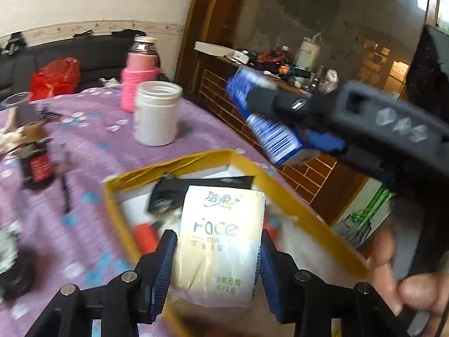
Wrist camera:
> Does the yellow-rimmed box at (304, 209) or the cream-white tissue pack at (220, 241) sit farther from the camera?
The yellow-rimmed box
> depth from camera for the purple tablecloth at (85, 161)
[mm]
310 mm
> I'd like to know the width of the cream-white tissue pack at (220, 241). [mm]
43 mm
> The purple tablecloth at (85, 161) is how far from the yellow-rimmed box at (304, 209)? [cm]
36.1 cm
